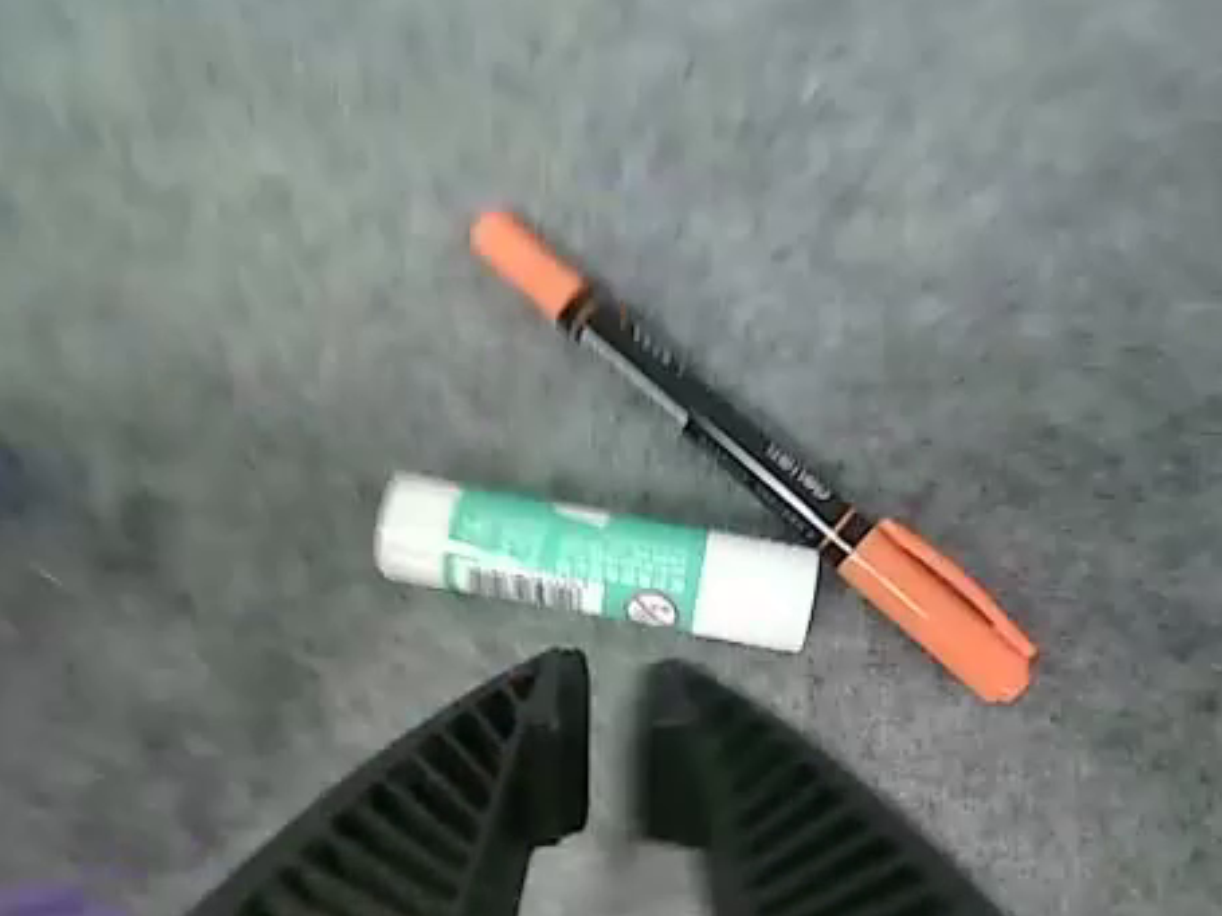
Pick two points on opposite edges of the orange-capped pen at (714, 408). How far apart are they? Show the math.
True span ≈ 15.0 cm
Endpoints: (491, 210), (1028, 685)
Apparent span = √((1028 − 491)² + (685 − 210)²) = 717 px
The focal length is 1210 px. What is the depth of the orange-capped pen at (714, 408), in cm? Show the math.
Depth = focal length × true span / apparent span = 1210 × 15.0 / 717 = 25.3 cm
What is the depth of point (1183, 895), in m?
0.23
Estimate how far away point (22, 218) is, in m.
0.27
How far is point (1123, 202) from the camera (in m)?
0.27
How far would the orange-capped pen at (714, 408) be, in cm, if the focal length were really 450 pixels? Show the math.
Depth = focal length × true span / apparent span = 450 × 15.0 / 717 = 9.4 cm
